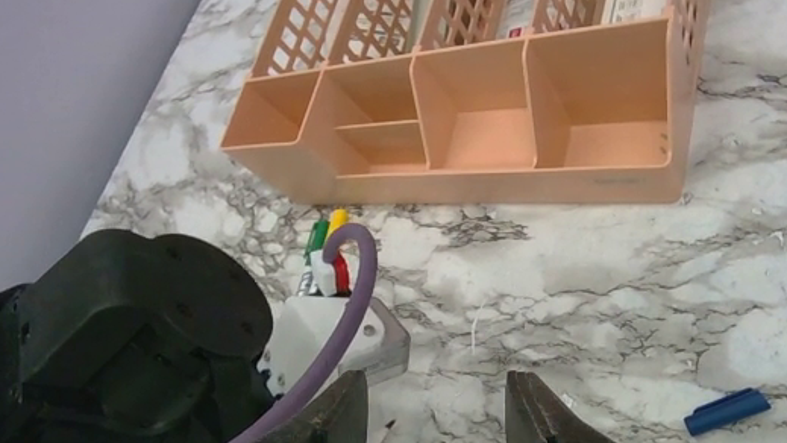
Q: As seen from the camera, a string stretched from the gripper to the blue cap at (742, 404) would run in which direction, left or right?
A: right
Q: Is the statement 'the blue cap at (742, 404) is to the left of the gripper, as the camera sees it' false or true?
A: false
